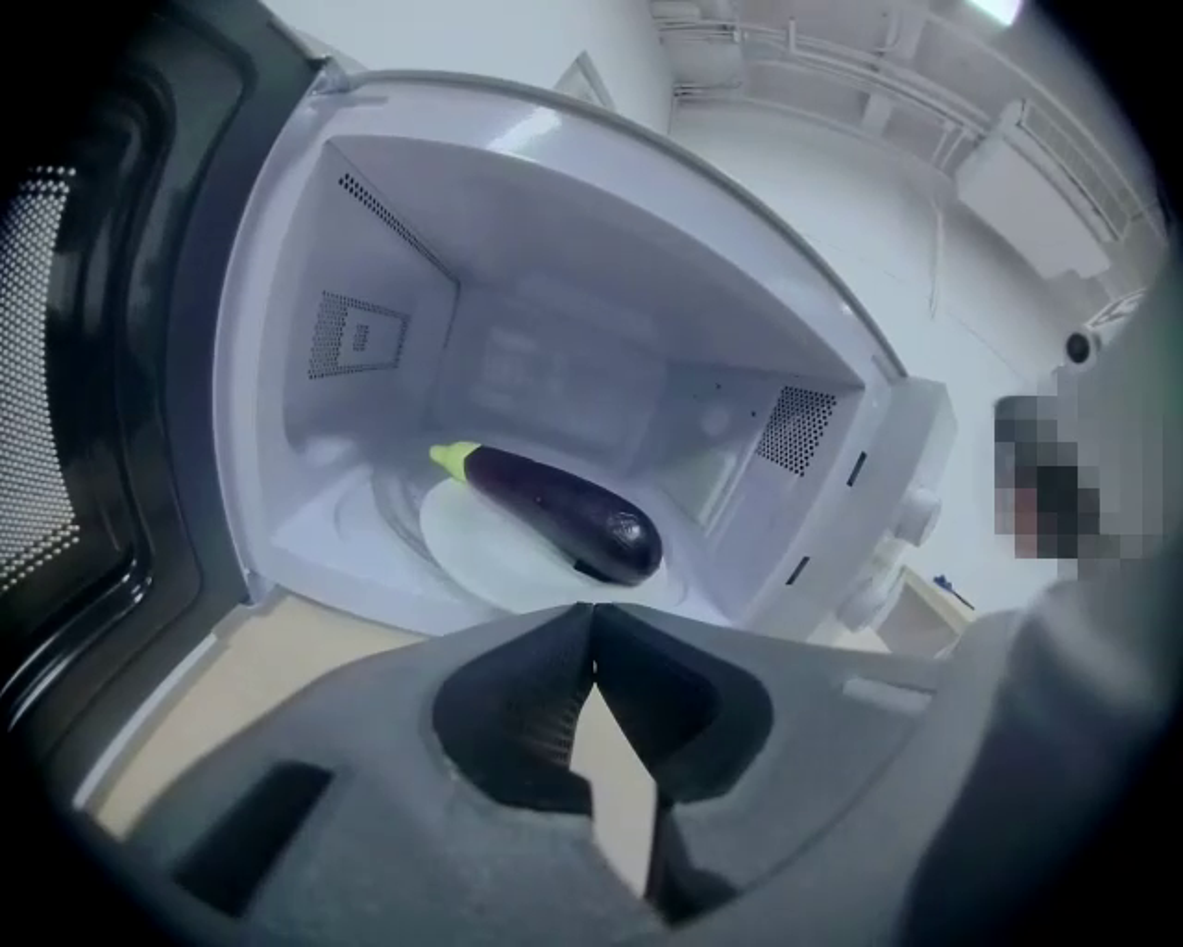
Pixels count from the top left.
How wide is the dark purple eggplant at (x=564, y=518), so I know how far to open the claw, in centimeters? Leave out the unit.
3.7
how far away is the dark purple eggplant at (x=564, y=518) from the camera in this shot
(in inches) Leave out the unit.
5.6
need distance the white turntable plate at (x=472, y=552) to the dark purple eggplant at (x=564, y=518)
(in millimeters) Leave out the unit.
53
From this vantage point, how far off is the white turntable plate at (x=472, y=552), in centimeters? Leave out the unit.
13.9
